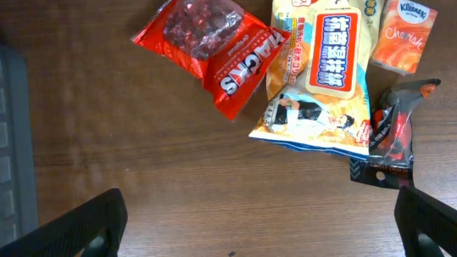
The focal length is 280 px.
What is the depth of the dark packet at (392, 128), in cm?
31.7
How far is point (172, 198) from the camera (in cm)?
33.8
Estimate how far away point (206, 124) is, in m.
0.336
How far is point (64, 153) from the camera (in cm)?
34.0
